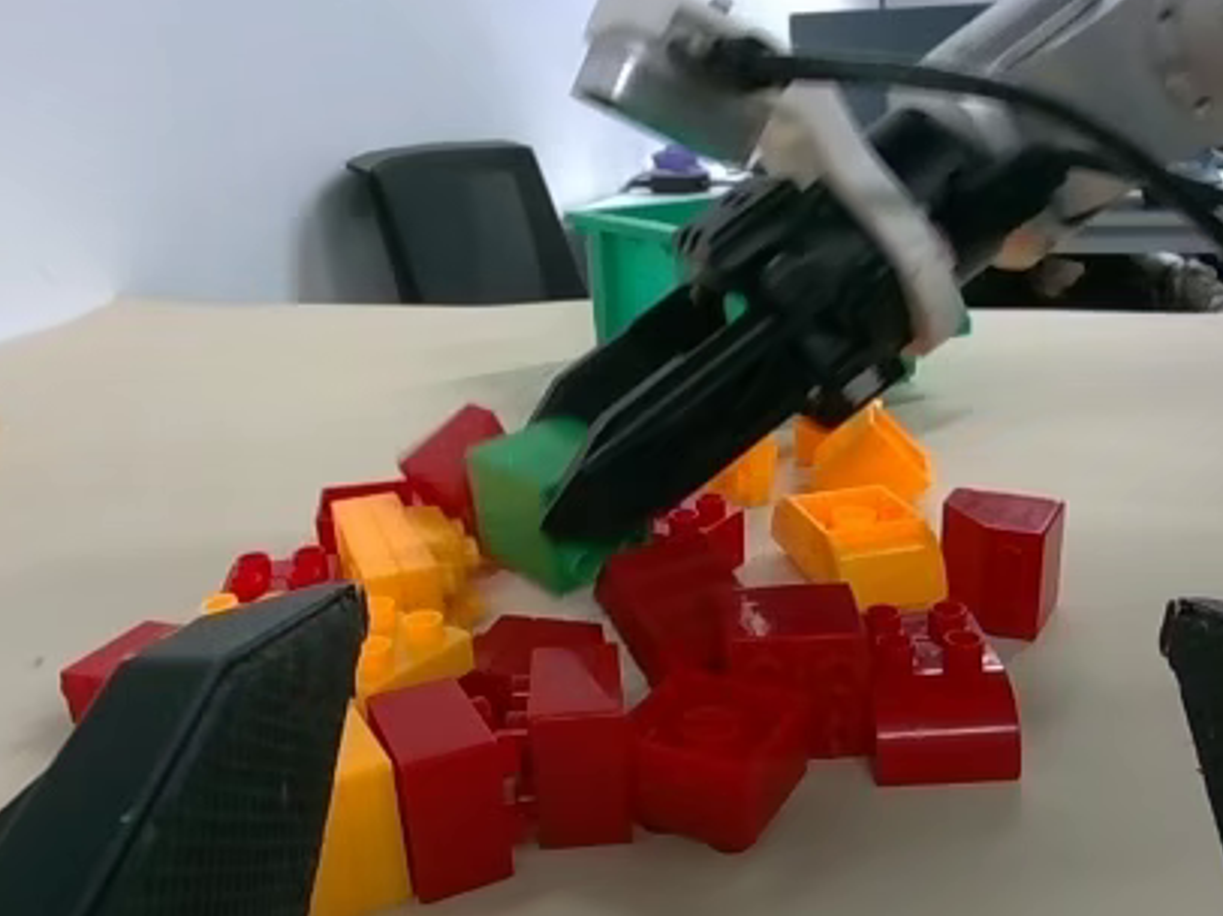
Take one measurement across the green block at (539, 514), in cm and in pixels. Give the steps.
Real size ≈ 4.2 cm
Opposite edges: (521, 430), (557, 591)
Size in pixels = √((557 − 521)² + (591 − 430)²) = 165 px
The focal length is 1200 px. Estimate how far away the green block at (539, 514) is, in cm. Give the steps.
Distance = focal length × real size / size in pixels = 1200 × 4.2 / 165 = 30.5 cm
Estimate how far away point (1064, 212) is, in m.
0.300
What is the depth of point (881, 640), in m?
0.283
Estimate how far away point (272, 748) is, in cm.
8.0
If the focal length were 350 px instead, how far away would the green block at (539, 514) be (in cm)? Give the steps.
Distance = focal length × real size / size in pixels = 350 × 4.2 / 165 = 8.9 cm
